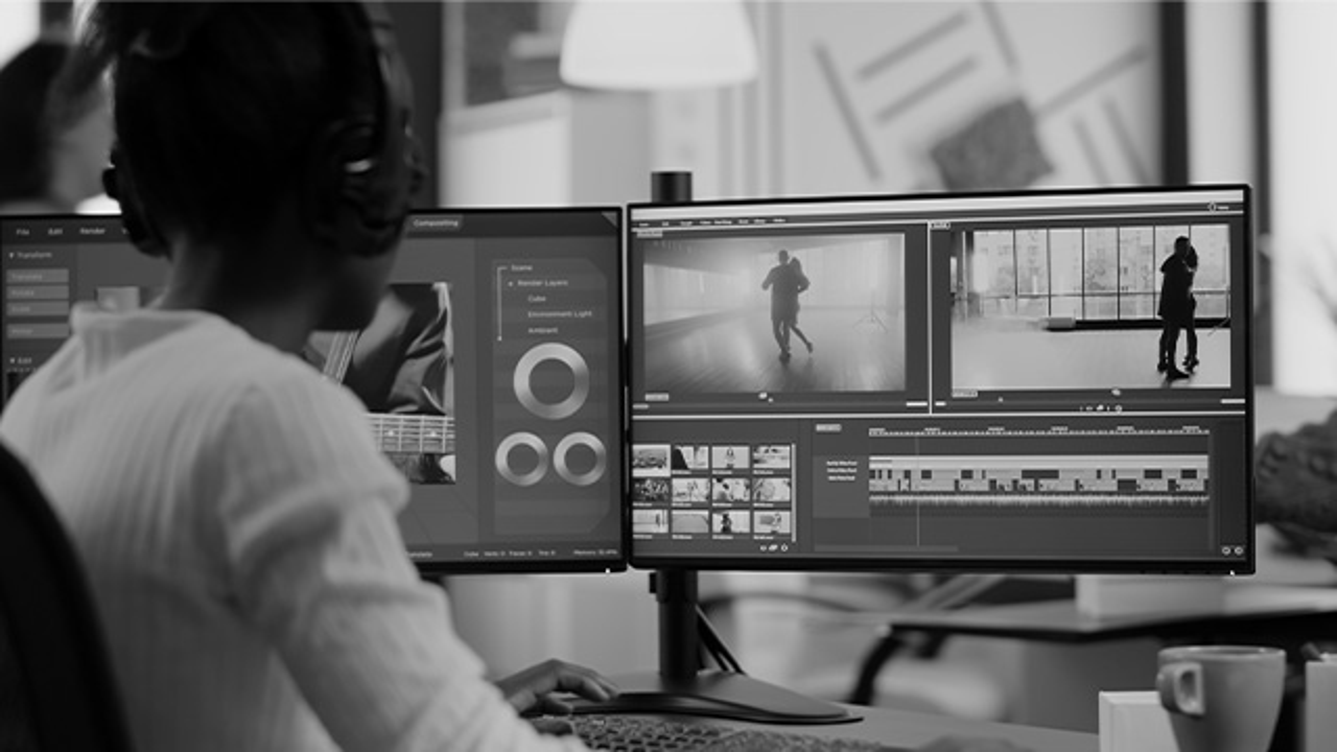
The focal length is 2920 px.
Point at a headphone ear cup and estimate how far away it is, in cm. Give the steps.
Location: (343, 191)
Opposite edges: (339, 124), (347, 253)
Size in pixels = sqrt((347 - 339)^2 + (253 - 124)^2) = 129 px
Real size: about 7.8 cm
Depth = focal length * real size / size in pixels = 2920 * 7.8 / 129 = 176.6 cm
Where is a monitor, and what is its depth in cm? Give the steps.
Location: (932, 393)
Opposite edges: (631, 437), (1246, 349)
Size in pixels = sqrt((1246 - 631)^2 + (437 - 349)^2) = 621 px
Real size: about 52.5 cm
Depth = focal length * real size / size in pixels = 2920 * 52.5 / 621 = 246.9 cm
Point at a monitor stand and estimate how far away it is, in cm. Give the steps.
Location: (702, 682)
Opposite edges: (661, 654), (857, 719)
Size in pixels = sqrt((857 - 661)^2 + (719 - 654)^2) = 206 px
Real size: about 17.7 cm
Depth = focal length * real size / size in pixels = 2920 * 17.7 / 206 = 250.9 cm
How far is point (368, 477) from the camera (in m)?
1.645
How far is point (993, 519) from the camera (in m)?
2.466
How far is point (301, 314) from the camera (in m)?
1.762
